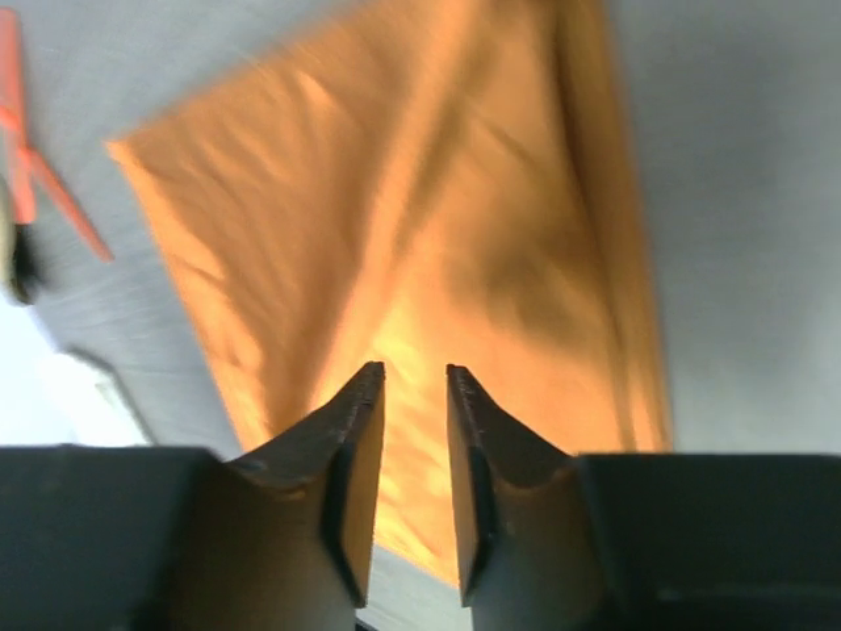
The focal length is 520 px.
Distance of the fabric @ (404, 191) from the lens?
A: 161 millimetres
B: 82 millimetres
A

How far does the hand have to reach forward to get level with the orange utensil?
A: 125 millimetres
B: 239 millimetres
B

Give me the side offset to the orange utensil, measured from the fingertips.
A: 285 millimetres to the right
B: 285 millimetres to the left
B

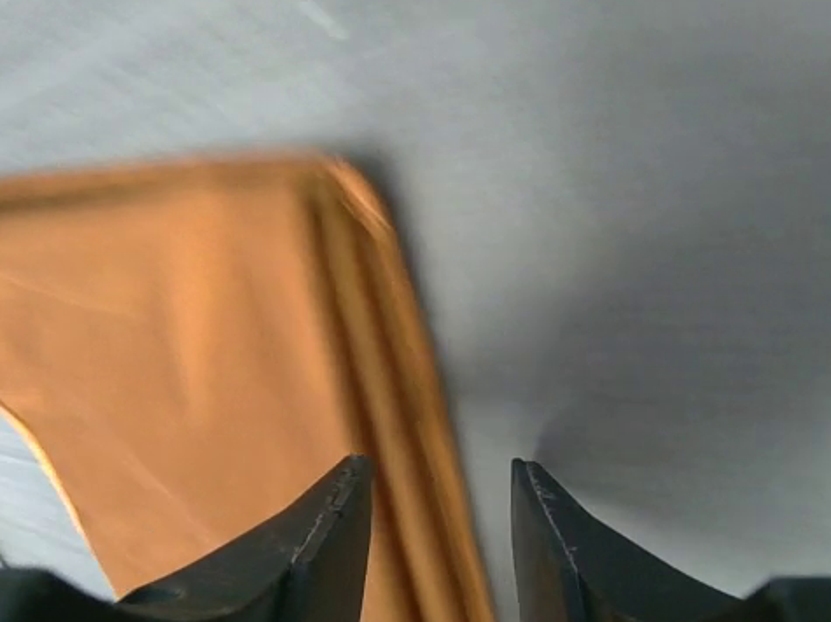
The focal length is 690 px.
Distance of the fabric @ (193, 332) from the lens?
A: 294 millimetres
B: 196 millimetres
B

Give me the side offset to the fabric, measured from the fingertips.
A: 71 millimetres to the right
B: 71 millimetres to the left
B

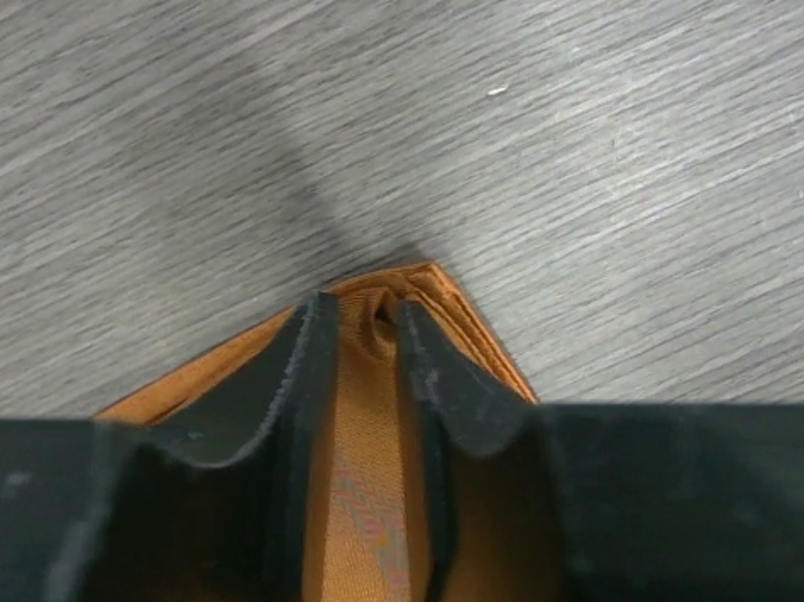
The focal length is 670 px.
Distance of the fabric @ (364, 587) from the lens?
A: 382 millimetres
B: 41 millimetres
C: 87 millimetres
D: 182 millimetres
D

